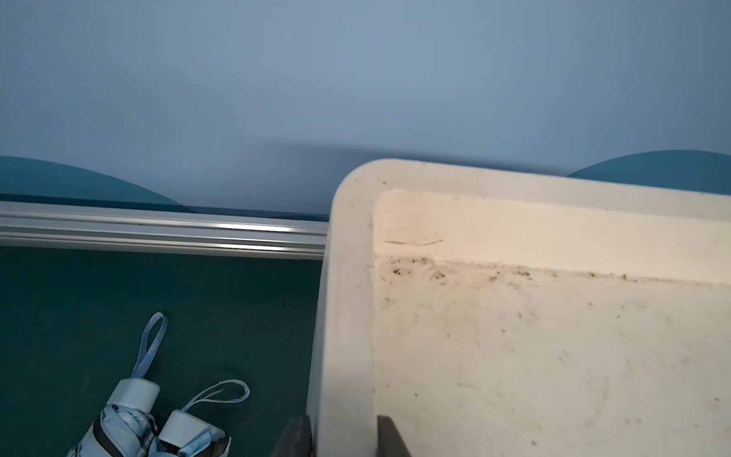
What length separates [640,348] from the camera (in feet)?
0.465

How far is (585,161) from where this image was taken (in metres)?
0.349

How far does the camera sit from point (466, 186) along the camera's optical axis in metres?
0.122

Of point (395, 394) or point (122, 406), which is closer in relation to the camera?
point (395, 394)

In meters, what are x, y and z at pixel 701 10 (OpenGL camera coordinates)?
(0.235, 0.144, -0.253)

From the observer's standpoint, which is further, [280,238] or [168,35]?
[280,238]

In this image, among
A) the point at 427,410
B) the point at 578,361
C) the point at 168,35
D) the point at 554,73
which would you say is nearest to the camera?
the point at 427,410

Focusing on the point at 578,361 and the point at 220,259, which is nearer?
the point at 578,361

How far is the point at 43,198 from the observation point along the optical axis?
32.3 cm

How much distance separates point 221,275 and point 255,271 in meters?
0.040

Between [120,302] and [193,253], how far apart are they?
95 millimetres

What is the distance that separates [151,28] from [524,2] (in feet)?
0.871

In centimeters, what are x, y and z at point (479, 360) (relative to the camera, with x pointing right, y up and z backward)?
(4.4, -4.9, -12.4)

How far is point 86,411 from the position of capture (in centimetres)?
26.2

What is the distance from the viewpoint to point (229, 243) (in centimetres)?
33.2

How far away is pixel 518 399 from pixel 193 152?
12.78 inches

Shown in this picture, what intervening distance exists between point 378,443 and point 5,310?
0.451 metres

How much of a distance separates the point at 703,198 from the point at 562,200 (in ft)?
0.221

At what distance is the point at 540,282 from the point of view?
14.7 centimetres

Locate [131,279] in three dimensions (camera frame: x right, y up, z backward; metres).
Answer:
(-0.280, -0.056, -0.342)

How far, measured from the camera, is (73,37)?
0.219 m

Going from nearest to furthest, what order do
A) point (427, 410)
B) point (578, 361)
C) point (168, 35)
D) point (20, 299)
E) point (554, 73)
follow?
point (427, 410) < point (578, 361) < point (168, 35) < point (554, 73) < point (20, 299)

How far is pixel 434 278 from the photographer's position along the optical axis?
0.452ft
